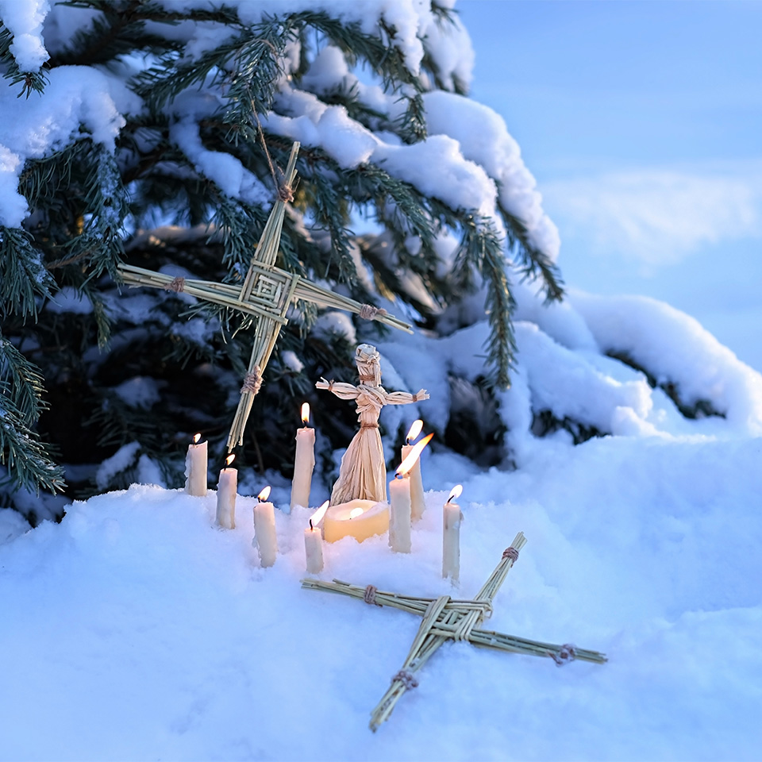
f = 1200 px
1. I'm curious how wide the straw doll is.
112 mm.
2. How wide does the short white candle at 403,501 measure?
20 mm.
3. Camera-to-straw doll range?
1180 mm.
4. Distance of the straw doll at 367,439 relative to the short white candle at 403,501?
94 mm.
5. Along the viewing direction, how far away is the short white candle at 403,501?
1112 mm.
